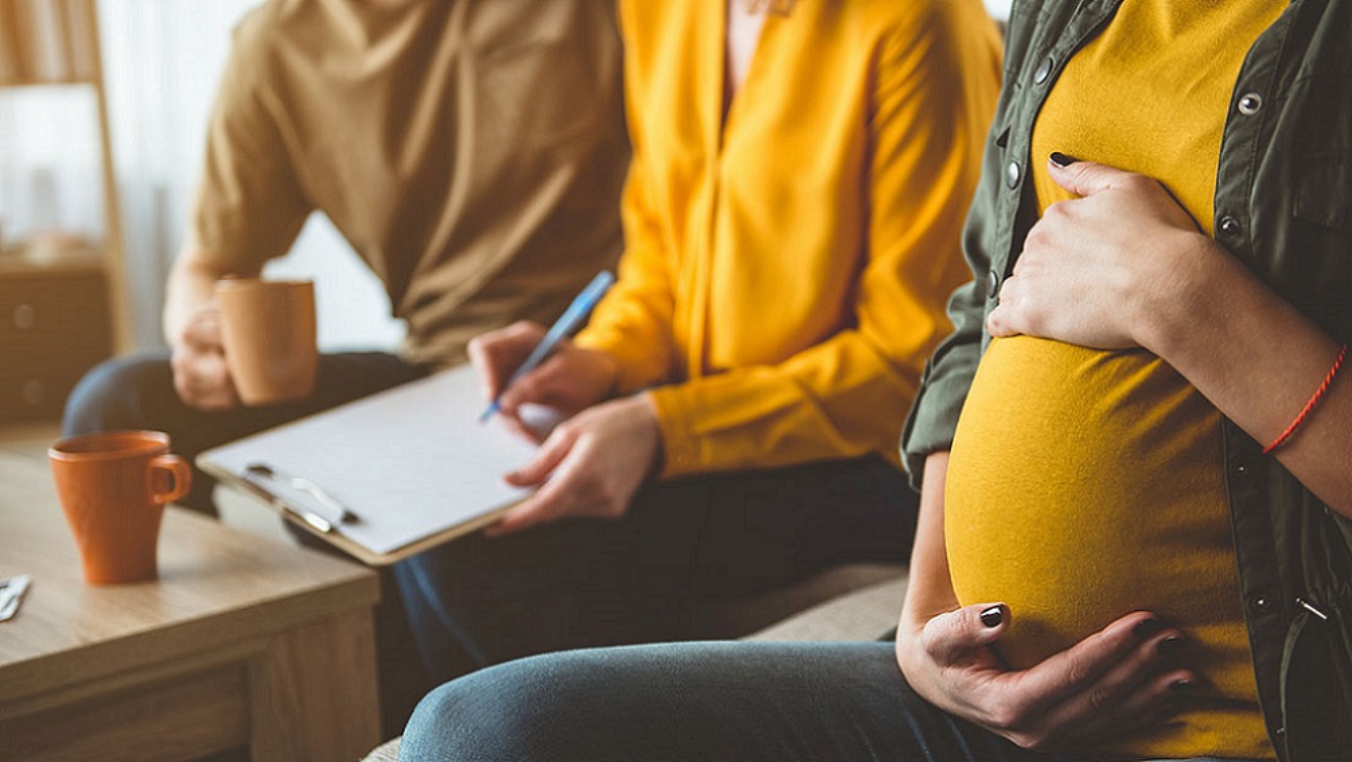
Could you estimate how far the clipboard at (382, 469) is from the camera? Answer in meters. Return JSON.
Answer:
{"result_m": 1.53}
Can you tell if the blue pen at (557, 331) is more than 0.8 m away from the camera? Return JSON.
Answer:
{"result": true}
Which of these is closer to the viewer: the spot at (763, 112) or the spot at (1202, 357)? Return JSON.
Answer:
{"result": "spot at (1202, 357)"}
